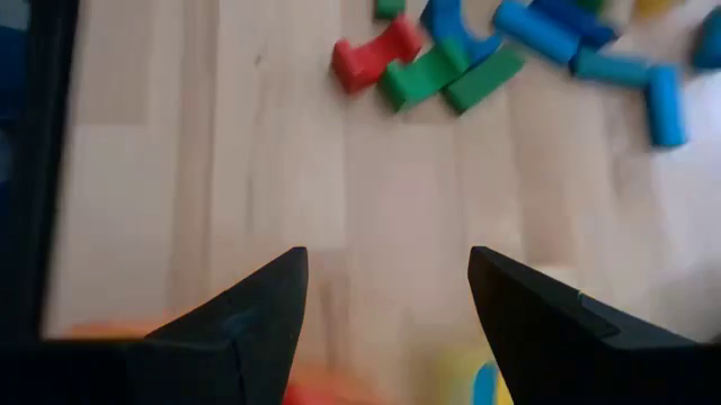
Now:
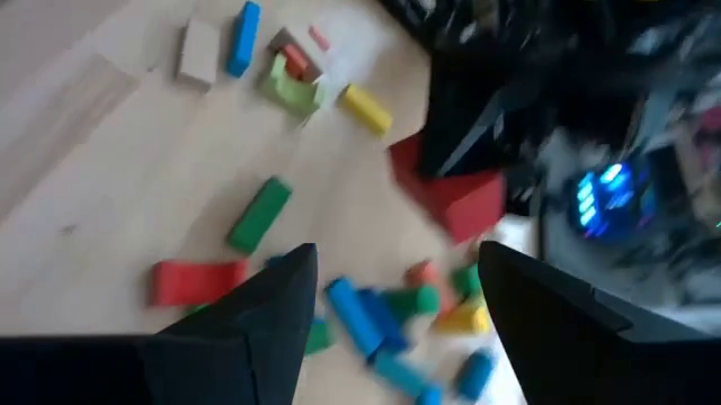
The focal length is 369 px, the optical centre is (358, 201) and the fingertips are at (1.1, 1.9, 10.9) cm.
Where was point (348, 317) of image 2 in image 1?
[528, 36]
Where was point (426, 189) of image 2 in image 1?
out of view
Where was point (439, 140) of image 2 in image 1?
out of view
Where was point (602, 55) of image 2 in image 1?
out of view
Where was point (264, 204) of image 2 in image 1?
out of view
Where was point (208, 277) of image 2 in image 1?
[377, 49]
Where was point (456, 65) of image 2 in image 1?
out of view
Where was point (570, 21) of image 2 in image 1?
out of view
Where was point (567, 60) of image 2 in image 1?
out of view
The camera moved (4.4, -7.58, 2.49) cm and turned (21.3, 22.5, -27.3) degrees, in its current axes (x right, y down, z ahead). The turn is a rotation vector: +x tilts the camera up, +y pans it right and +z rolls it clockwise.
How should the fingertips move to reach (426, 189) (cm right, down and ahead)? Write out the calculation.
Match in image 1: out of view, so can't triangulate
Depth ≈ 17.5 cm
Right of the camera = (x - centre x) * depth / focal length = (426 - 358) * 17.5 / 369 = 3.2 cm
Down from the camera = (y - centre y) * depth / focal length = (189 - 201) * 17.5 / 369 = -0.6 cm
From the fingertips = (right, down, depth) - fingertips = (3.2, -0.6, 17.5) - (1.1, 1.9, 10.9) = (2.1, -2.5, 6.6) cm
Between the fingers? no
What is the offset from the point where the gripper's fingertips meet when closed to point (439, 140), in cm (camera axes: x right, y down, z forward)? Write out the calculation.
Match in image 1: out of view, so can't triangulate
Depth ≈ 18.2 cm
Right of the camera = (x - centre x) * depth / focal length = (439 - 358) * 18.2 / 369 = 4.0 cm
Down from the camera = (y - centre y) * depth / focal length = (140 - 201) * 18.2 / 369 = -3.0 cm
From the fingertips = (right, down, depth) - fingertips = (4.0, -3.0, 18.2) - (1.1, 1.9, 10.9) = (2.9, -4.9, 7.3) cm
Between the fingers? no
